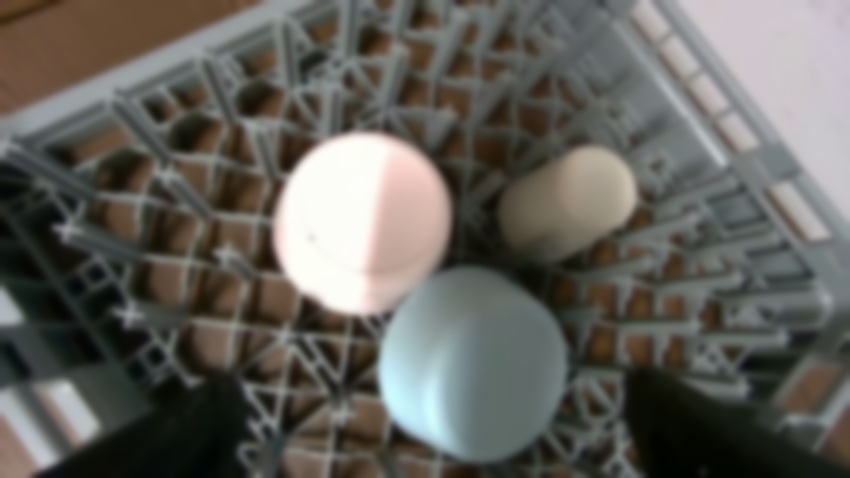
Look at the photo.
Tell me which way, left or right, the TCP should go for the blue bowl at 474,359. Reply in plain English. That's right.
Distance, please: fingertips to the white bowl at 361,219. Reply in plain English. 164 millimetres from the fingertips.
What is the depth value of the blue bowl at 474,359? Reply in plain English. Estimated at 235 millimetres.
